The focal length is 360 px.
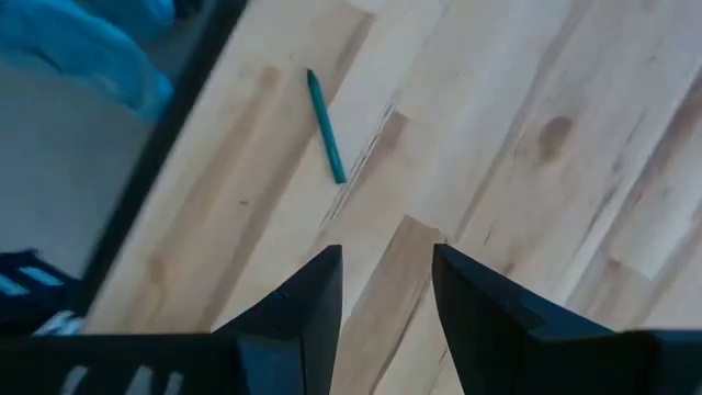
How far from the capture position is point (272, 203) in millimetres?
276

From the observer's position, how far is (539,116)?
0.258 m

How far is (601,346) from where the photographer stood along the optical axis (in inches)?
1.72

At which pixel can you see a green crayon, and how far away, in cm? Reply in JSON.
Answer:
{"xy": [327, 125], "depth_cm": 27.1}

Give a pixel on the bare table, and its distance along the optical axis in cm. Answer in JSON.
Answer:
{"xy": [527, 131], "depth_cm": 25.9}

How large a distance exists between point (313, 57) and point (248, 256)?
0.533ft

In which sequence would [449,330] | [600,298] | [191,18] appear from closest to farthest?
[449,330] → [600,298] → [191,18]

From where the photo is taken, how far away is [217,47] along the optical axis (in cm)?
28.1

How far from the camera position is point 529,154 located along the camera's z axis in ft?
0.848

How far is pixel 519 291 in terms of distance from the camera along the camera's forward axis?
0.246 feet

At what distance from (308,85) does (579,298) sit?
256 millimetres

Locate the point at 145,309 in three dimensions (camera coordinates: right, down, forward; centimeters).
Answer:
(-17.3, 9.1, 28.6)

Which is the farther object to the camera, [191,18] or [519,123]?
[191,18]

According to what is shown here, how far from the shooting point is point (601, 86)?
25.4 centimetres

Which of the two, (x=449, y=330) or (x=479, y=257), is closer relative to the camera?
(x=449, y=330)

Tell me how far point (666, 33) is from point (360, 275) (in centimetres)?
28.0

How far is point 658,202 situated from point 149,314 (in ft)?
1.299

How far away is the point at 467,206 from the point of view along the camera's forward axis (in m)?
0.262

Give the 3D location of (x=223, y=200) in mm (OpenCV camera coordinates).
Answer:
(-106, 2, 280)
